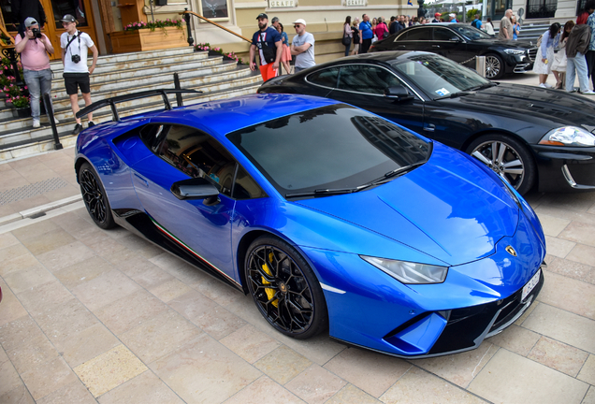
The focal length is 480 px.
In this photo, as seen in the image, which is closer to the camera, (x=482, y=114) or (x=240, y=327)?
(x=240, y=327)

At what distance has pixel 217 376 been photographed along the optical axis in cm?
280

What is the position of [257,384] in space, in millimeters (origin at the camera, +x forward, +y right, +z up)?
(2705, -225, -1034)

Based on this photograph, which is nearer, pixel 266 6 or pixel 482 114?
pixel 482 114

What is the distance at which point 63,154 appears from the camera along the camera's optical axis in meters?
7.95

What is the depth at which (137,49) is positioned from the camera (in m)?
12.3

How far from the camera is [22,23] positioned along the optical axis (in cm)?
852

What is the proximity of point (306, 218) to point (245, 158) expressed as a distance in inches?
27.2

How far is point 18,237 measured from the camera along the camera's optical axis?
508 centimetres

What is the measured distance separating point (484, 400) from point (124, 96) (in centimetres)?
418

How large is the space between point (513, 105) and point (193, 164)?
341cm

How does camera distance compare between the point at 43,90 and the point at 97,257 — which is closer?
the point at 97,257

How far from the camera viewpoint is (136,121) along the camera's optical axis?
174 inches

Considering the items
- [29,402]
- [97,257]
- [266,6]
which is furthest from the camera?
[266,6]

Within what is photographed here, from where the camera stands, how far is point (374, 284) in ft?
8.12

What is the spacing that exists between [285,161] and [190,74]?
9.35m

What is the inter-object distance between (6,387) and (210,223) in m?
1.57

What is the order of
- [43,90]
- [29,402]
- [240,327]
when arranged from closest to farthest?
[29,402] → [240,327] → [43,90]

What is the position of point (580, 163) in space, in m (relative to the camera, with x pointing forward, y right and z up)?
(4.41, 2.61, 0.36)

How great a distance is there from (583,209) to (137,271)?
423 centimetres

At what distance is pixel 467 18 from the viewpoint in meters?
36.0

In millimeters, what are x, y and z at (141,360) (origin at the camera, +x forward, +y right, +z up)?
(3008, -979, -996)

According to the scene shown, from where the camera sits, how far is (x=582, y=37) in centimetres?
918
